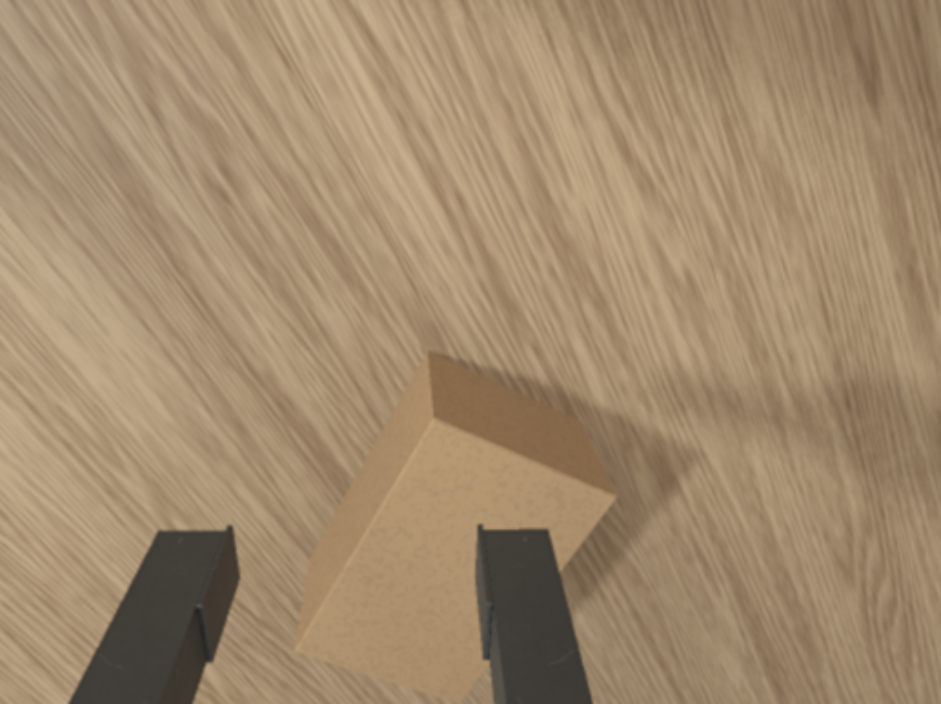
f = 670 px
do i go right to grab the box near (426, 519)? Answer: yes
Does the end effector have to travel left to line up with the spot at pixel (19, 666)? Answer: yes
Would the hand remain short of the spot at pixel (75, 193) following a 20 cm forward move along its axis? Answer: no
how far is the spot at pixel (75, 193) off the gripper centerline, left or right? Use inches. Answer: left by 4.7 in
